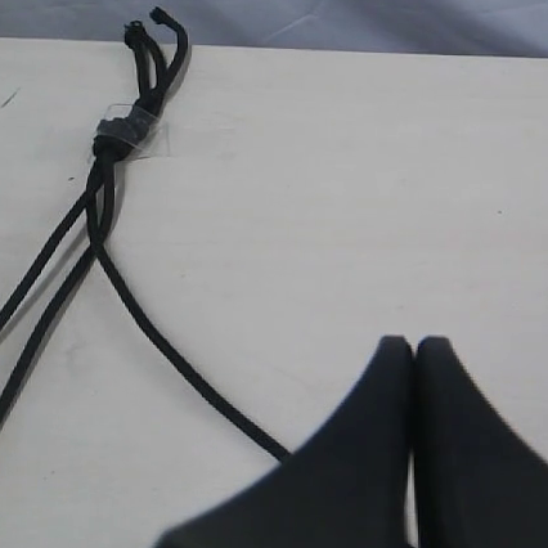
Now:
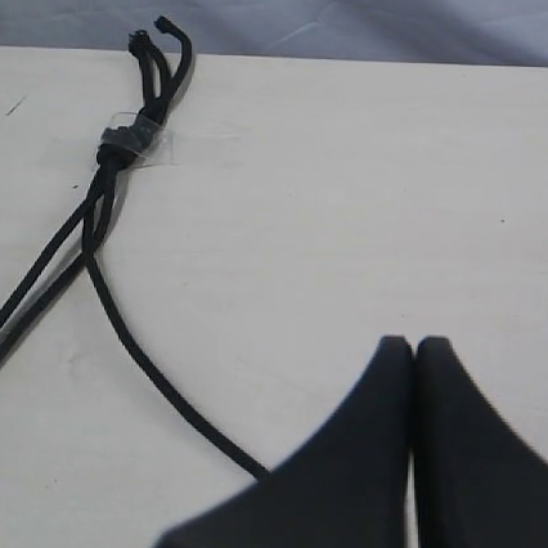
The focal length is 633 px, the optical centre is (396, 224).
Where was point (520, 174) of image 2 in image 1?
[518, 165]
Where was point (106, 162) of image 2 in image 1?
[101, 154]
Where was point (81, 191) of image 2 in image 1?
[79, 182]
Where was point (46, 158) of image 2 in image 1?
[42, 151]
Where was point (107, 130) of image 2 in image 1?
[102, 122]
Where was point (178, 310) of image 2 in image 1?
[175, 302]
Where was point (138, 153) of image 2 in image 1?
[134, 145]
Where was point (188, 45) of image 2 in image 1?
[184, 36]
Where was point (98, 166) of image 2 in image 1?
[94, 158]
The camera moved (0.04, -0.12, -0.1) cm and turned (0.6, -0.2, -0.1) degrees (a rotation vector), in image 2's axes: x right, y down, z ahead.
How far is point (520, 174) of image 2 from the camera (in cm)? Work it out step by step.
In image 1: (518, 165)
Lens distortion: small
Without the rotation = (518, 165) rotated by (-0.6, 0.2, 0.1) degrees = (520, 172)
Parallax in y = 172 − 174 = -2 px, too small to triangulate
Estimated depth ≈ 43.5 cm
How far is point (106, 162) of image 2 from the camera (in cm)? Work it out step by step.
In image 1: (101, 154)
Lens distortion: small
Without the rotation = (101, 154) rotated by (-0.6, 0.2, 0.1) degrees = (104, 160)
Parallax in x = 104 − 106 = -2 px, too small to triangulate
Estimated depth ≈ 44.2 cm
